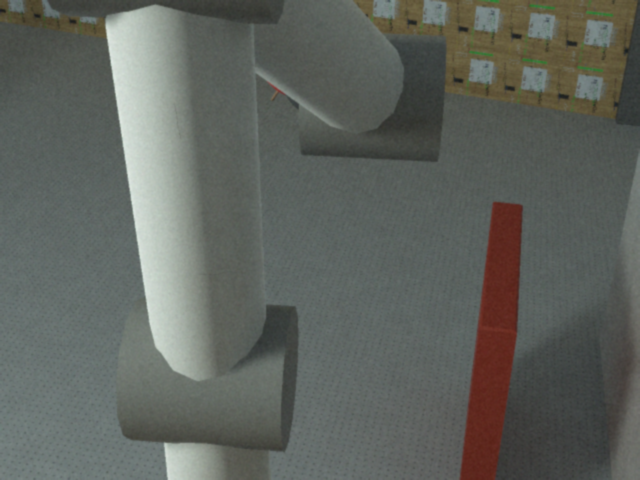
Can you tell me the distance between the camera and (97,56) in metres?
4.008

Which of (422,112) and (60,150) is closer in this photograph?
(422,112)

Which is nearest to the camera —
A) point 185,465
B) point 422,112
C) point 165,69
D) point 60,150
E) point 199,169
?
point 165,69

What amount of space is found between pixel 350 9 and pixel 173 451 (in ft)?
0.851

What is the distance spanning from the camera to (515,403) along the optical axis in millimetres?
1986

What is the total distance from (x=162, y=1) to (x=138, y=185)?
3.69 inches

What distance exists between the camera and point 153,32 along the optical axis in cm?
34.5

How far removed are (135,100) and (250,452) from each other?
22.2 centimetres

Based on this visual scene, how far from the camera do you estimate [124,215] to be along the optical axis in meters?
2.720

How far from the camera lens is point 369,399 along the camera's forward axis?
1.991 metres

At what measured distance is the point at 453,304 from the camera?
2323 mm

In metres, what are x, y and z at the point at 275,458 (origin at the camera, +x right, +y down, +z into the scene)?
(-0.092, 0.450, 1.828)

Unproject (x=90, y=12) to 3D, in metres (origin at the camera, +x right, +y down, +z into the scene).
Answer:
(-0.091, -0.090, 0.351)

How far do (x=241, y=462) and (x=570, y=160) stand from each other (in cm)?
279.6

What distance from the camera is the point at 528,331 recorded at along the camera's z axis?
2.223 meters

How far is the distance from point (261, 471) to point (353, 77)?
23.0 centimetres

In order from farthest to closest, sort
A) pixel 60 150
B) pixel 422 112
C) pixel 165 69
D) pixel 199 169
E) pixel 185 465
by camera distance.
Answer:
pixel 60 150 → pixel 422 112 → pixel 185 465 → pixel 199 169 → pixel 165 69

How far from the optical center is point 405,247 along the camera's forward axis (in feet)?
8.444

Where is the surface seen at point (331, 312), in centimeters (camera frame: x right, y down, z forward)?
(3.0, 18.7, 228.4)

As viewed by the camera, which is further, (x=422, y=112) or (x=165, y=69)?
(x=422, y=112)

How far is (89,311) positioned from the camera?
2.275 meters

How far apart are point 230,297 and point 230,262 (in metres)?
0.021

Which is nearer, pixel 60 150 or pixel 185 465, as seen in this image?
pixel 185 465
